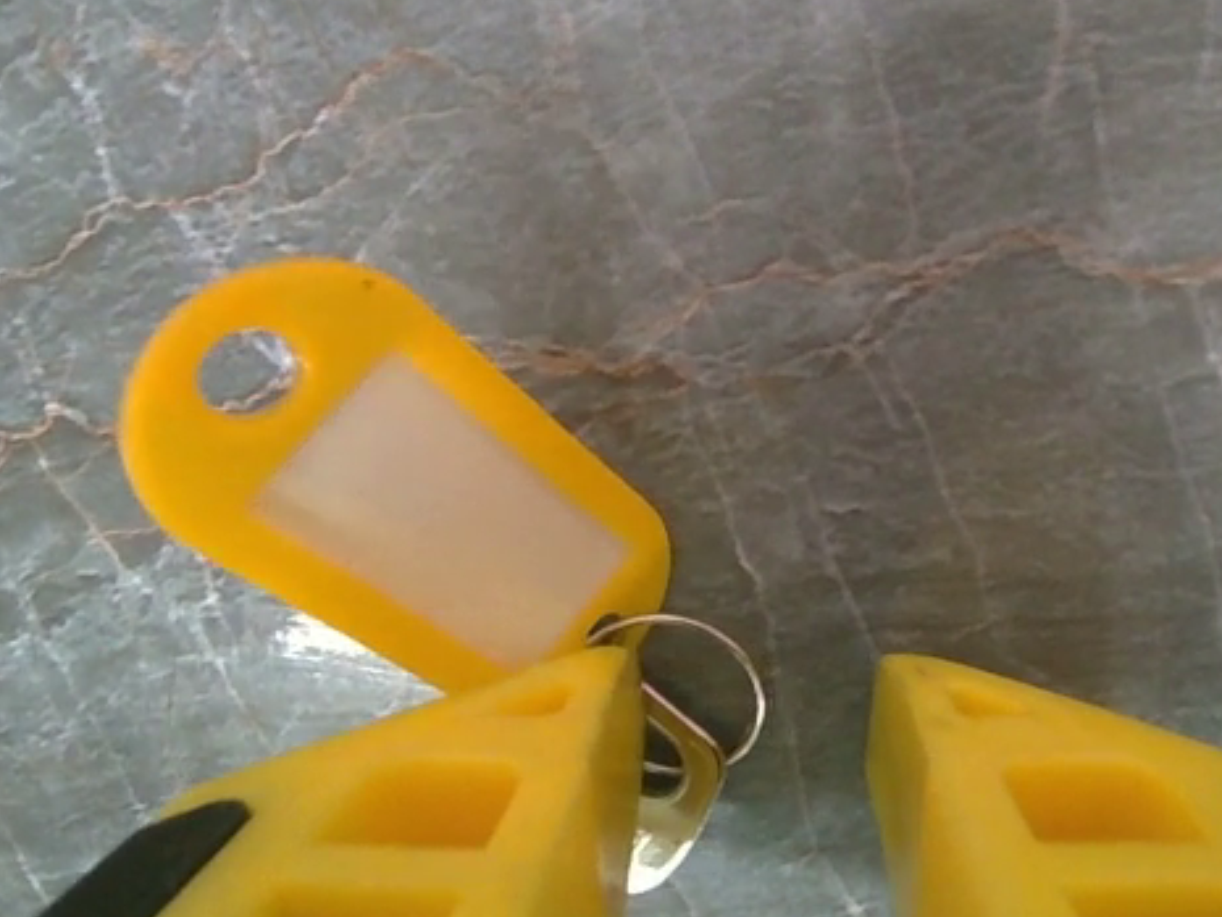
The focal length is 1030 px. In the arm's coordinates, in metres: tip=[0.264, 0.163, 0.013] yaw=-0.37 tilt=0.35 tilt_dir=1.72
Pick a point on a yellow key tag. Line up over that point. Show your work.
Yellow key tag: at (505, 526)
Going straight down, the gripper lands at: (765, 687)
Error right in the picture: about -0.020 m
Error up in the picture: about 0.018 m
Picture right, in the arm's axes = (cos(yaw), sin(yaw)) = (cos(-0.37), sin(-0.37)) = (0.932, -0.362)
Picture up, in the arm's axes = (-sin(yaw), cos(yaw)) = (0.362, 0.932)
Move = error right * picture right + error up * picture up = -0.020 * (0.932, -0.362) + 0.018 * (0.362, 0.932) = (-0.012, 0.024) m
Target = tip + move = (0.264, 0.163) + (-0.012, 0.024) = (0.252, 0.187) m
Length of the move = sqrt((-0.012)^2 + 0.024^2) = 0.027 m
Lined up before the move (within 0.02 m)? 0.027 >= 0.02, so no
